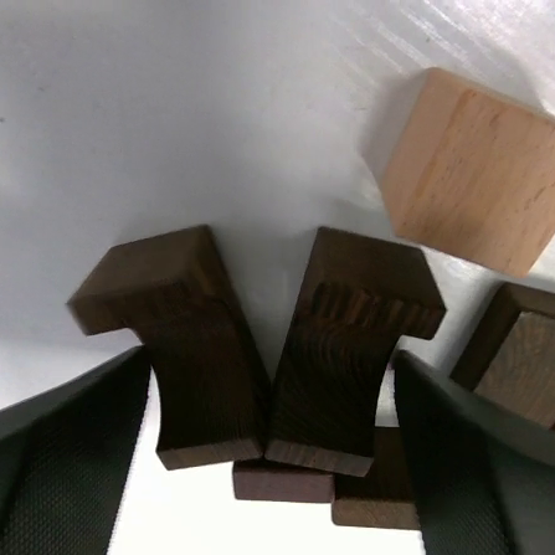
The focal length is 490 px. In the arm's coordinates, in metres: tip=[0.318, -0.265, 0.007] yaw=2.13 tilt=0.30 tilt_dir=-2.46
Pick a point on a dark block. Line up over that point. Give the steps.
Dark block: at (539, 355)
Spot straight below the gripper: (269, 358)
Offset right in the picture ≈ 0.074 m
Offset up in the picture ≈ 0.014 m
Picture right, in the arm's axes = (cos(yaw), sin(yaw)) = (cos(2.13), sin(2.13)) = (-0.531, 0.848)
Picture up, in the arm's axes = (-sin(yaw), cos(yaw)) = (-0.848, -0.531)
Move = offset right × picture right + offset up × picture up = 0.074 × (-0.531, 0.848) + 0.014 × (-0.848, -0.531) = (-0.051, 0.055) m
Goal = tip + move = (0.318, -0.265) + (-0.051, 0.055) = (0.267, -0.210) m
Length of the move = √((-0.051)² + 0.055²) = 0.075 m
Lined up already (within 0.02 m)? 0.075 ≥ 0.02, so no
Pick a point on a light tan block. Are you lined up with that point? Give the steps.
Light tan block: at (489, 168)
Spot straight below the gripper: (269, 358)
Offset right in the picture ≈ 0.044 m
Offset up in the picture ≈ 0.069 m
Picture right, in the arm's axes = (cos(yaw), sin(yaw)) = (cos(2.13), sin(2.13)) = (-0.531, 0.848)
Picture up, in the arm's axes = (-sin(yaw), cos(yaw)) = (-0.848, -0.531)
Move = offset right × picture right + offset up × picture up = 0.044 × (-0.531, 0.848) + 0.069 × (-0.848, -0.531) = (-0.082, 0.001) m
Goal = tip + move = (0.318, -0.265) + (-0.082, 0.001) = (0.236, -0.264) m
Length of the move = √((-0.082)² + 0.001²) = 0.082 m
Lined up (within 0.02 m)? 0.082 ≥ 0.02, so no
